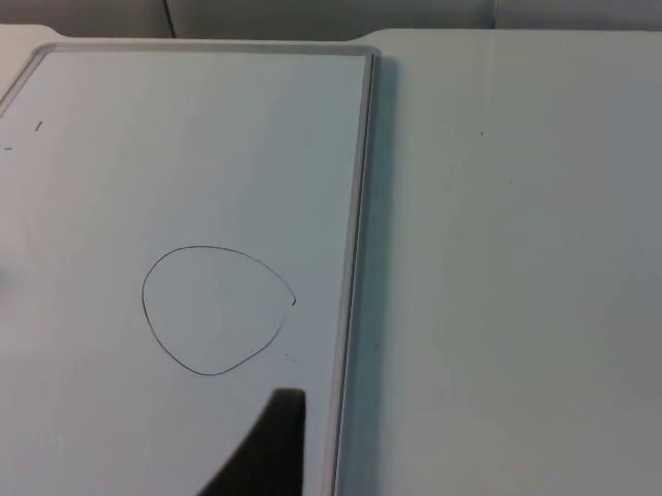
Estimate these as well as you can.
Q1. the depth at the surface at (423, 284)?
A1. Roughly 48.0 cm from the viewpoint.

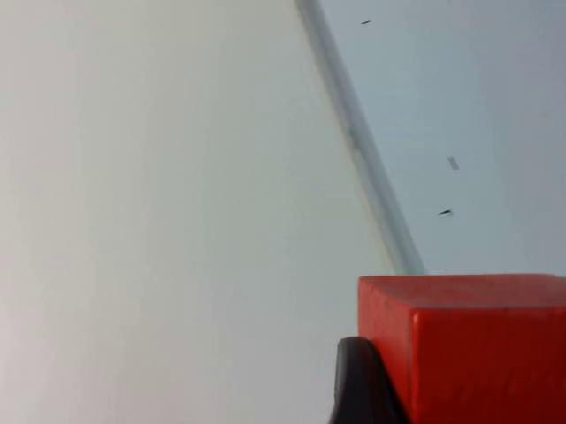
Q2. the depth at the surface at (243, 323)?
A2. Roughly 39.2 cm from the viewpoint.

